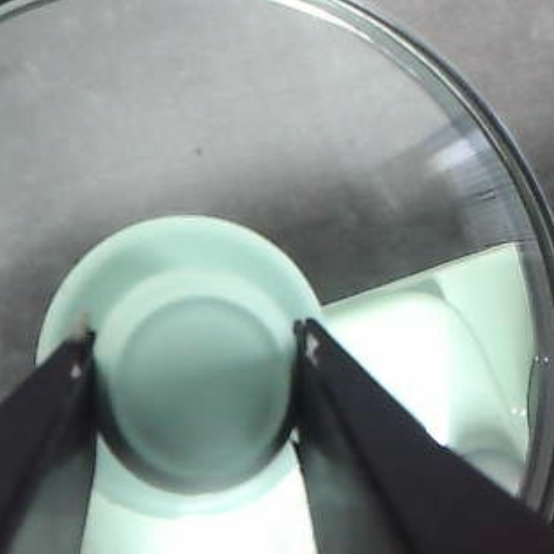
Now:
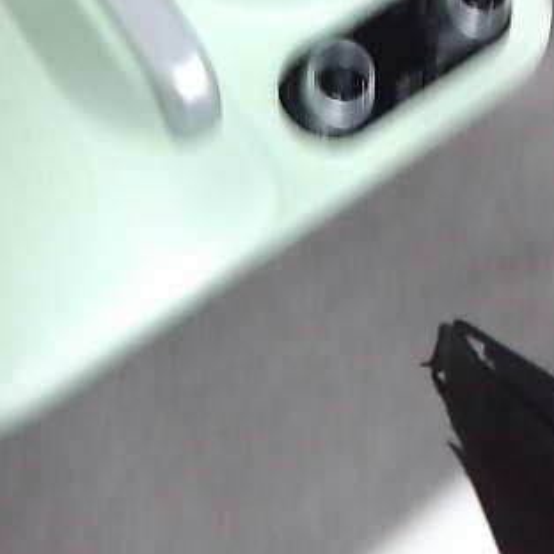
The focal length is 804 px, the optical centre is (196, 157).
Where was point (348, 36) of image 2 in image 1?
out of view
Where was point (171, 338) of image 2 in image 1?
out of view
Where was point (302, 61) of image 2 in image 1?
out of view
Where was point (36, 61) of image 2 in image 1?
out of view
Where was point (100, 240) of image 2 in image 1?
out of view
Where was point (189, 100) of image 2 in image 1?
out of view
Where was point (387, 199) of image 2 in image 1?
out of view
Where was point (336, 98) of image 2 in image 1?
out of view
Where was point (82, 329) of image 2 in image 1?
out of view
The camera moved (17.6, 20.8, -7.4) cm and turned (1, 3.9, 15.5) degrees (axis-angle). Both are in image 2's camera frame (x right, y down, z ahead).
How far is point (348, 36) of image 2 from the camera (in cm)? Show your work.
Match in image 1: out of view, so can't triangulate
Estimated depth ≈ 39.4 cm
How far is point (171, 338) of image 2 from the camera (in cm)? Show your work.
Match in image 1: out of view, so can't triangulate
Estimated depth ≈ 40.7 cm
